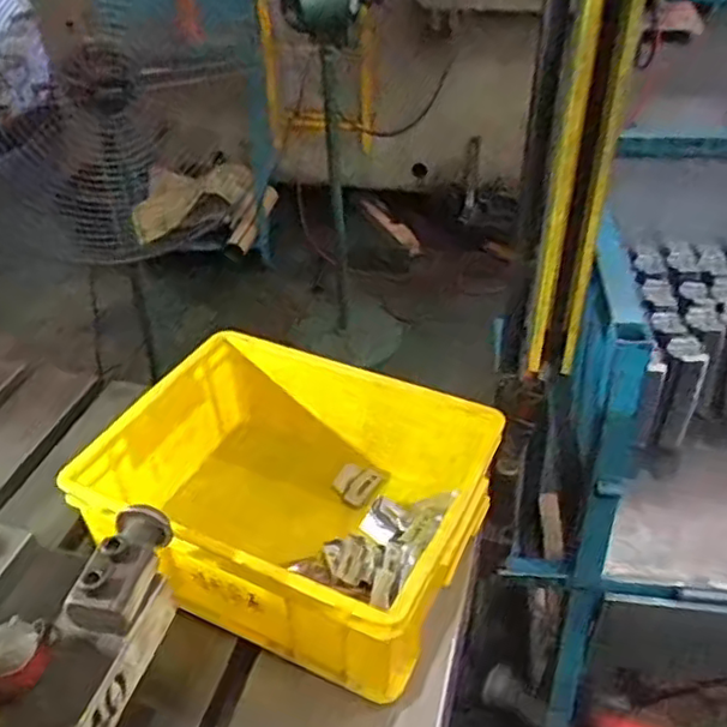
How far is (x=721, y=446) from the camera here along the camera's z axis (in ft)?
4.276

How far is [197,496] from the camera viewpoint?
80.4cm

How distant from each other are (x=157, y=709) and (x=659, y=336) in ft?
3.282

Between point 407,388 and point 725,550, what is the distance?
656mm

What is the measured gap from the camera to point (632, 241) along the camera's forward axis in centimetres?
146.0

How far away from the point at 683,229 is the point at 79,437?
45.76 inches

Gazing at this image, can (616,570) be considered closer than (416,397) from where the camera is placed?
No

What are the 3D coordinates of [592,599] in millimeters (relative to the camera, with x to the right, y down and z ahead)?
(327, 337, 1056)

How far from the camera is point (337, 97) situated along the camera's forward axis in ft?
8.437

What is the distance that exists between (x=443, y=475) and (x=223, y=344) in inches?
11.14

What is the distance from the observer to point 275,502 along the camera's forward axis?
81.1 cm

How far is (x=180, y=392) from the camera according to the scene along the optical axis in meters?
0.779

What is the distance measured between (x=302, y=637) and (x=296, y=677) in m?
0.039

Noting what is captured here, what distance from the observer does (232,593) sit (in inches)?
25.39

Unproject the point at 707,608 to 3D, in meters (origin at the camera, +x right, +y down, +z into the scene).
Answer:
(0.473, 0.338, 1.018)

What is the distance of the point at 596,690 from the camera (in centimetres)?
148.2

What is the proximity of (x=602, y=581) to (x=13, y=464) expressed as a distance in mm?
786

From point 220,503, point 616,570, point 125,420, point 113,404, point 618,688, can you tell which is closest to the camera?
point 125,420

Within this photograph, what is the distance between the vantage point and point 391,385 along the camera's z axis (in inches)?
29.99

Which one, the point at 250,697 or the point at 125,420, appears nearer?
the point at 250,697

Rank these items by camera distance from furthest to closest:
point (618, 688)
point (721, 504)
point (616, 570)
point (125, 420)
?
1. point (618, 688)
2. point (721, 504)
3. point (616, 570)
4. point (125, 420)

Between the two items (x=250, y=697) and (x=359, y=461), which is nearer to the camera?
(x=250, y=697)

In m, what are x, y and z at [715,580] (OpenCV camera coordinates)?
(0.497, 0.306, 1.044)
